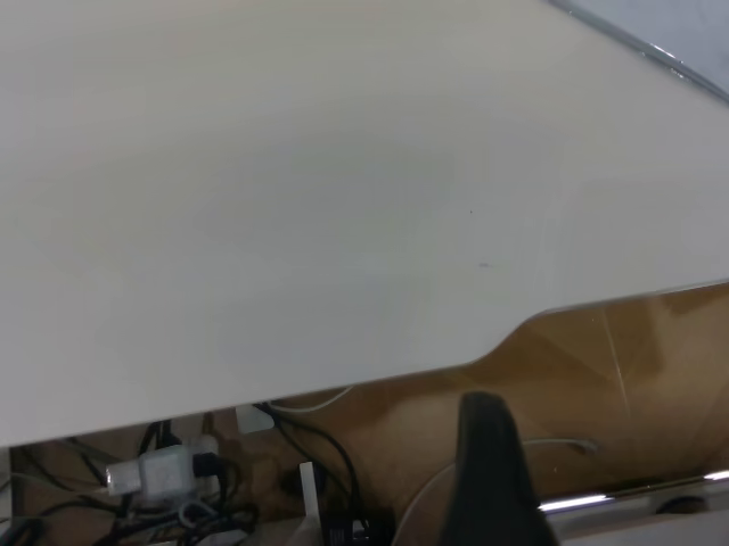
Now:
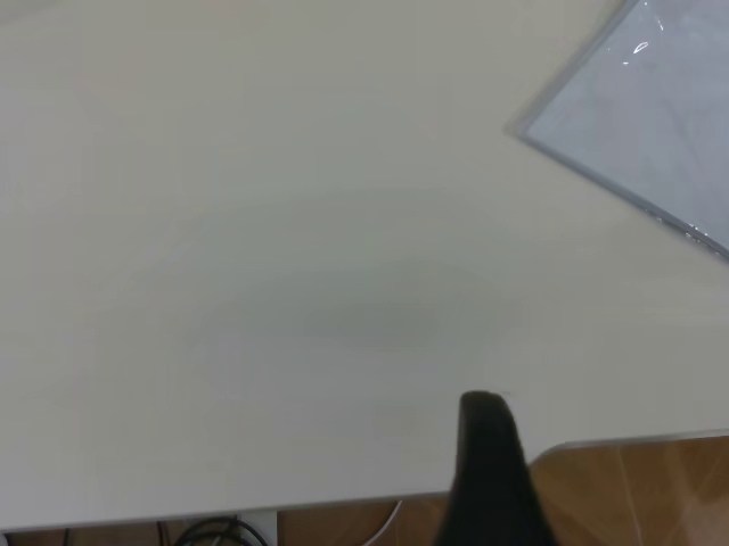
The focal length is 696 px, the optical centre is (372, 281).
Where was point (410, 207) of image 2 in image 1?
[367, 63]
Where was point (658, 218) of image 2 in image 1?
[643, 53]
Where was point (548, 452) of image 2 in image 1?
[527, 321]
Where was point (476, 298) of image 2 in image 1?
[447, 164]
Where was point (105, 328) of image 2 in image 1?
[46, 233]
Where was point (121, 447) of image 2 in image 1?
[87, 358]
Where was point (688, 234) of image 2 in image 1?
[675, 69]
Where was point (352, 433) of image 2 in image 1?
[327, 322]
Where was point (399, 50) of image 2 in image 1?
out of view
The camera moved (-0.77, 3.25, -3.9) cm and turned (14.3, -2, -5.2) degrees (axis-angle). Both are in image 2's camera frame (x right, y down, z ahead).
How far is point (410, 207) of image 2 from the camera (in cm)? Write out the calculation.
Match in image 1: (367, 63)
Lens distortion: small
With the camera's turn undone = (367, 63) rotated by (-14.3, 2, 5.2) degrees = (402, 245)
Parallax in y = 245 - 207 = 38 px
Pixels from centre = 245 - 281 = -36 px
Depth = (focal length · move down - pixels from centre · move ahead) / parallax = (696 · 3.25 - (-36) · (-3.9)) / 38 = (2262 - 140.4) / 38 = 2121.6 / 38 = 55.8 cm
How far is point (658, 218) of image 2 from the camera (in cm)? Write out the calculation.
Match in image 1: (643, 53)
Lens distortion: small
With the camera's turn undone = (643, 53) rotated by (-14.3, 2, 5.2) degrees = (670, 258)
Parallax in y = 258 - 218 = 40 px
Pixels from centre = 258 - 281 = -23 px
Depth = (focal length · move down - pixels from centre · move ahead) / parallax = (696 · 3.25 - (-23) · (-3.9)) / 40 = (2262 - 89.7) / 40 = 2172.3 / 40 = 54.3 cm
